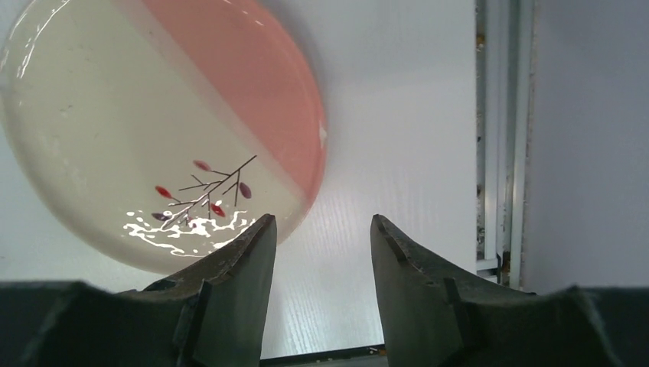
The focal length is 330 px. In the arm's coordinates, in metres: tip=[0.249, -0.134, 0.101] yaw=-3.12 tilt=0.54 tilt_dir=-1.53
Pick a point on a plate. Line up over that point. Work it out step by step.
Plate: pixel (165, 128)
Spot straight below the gripper: (325, 164)
Error right in the image ≈ -0.107 m
Error up in the image ≈ 0.025 m
Image right, in the arm's axes = (cos(yaw), sin(yaw)) = (cos(-3.12), sin(-3.12)) = (-1.000, -0.022)
Image up, in the arm's axes = (-sin(yaw), cos(yaw)) = (0.022, -1.000)
Move = error right · image right + error up · image up = -0.107 · (-1.000, -0.022) + 0.025 · (0.022, -1.000) = (0.108, -0.023) m
Goal = tip + move = (0.249, -0.134) + (0.108, -0.023) = (0.357, -0.157) m
Length of the move = √(0.108² + (-0.023)²) = 0.110 m
Lined up before moving (within 0.02 m)? 0.110 ≥ 0.02, so no
